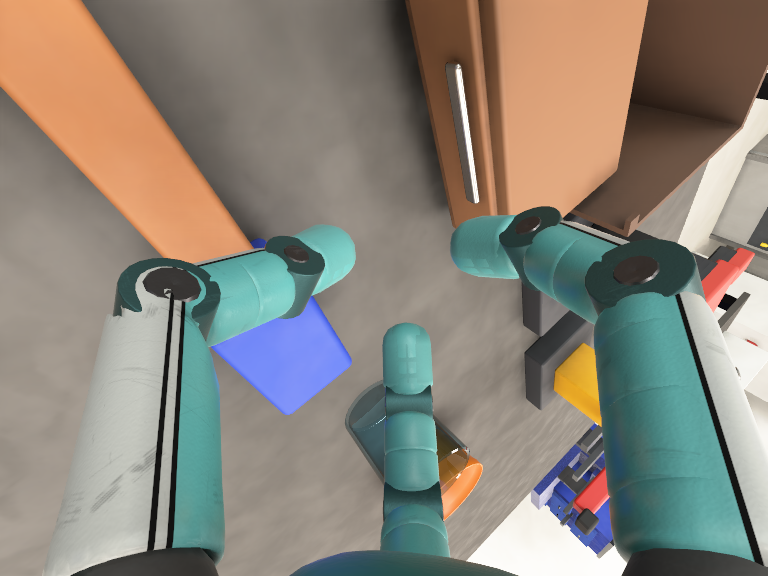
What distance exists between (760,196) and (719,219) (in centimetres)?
43.3

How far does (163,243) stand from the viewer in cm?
13.8

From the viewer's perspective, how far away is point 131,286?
7.4 cm

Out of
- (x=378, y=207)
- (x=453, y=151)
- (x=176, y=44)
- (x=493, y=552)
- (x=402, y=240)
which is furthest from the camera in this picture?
(x=493, y=552)

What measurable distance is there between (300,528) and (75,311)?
11.92 inches

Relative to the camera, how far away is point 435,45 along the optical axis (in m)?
0.159

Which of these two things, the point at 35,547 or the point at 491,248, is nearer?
the point at 491,248

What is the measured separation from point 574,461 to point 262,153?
3.069 m

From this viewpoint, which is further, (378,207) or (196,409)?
(378,207)

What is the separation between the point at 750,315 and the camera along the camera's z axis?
3437 mm

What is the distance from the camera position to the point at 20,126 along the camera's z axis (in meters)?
0.122

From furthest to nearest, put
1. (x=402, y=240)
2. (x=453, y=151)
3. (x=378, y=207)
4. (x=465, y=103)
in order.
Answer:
(x=402, y=240), (x=378, y=207), (x=453, y=151), (x=465, y=103)

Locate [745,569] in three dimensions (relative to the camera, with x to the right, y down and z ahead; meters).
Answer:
(0.038, 0.029, 0.042)

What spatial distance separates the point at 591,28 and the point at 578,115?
0.037 metres

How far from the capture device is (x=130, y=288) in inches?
2.90

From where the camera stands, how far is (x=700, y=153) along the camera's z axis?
250 millimetres

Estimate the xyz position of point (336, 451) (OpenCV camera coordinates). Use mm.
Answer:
(-40, 138, 337)

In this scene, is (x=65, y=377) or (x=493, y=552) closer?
(x=65, y=377)

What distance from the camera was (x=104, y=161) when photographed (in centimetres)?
11.6

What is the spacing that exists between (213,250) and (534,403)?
534 millimetres

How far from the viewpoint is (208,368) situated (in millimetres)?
71

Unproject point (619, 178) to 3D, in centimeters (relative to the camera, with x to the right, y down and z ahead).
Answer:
(15.1, -7.0, 25.6)

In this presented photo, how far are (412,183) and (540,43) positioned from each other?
9.7 centimetres
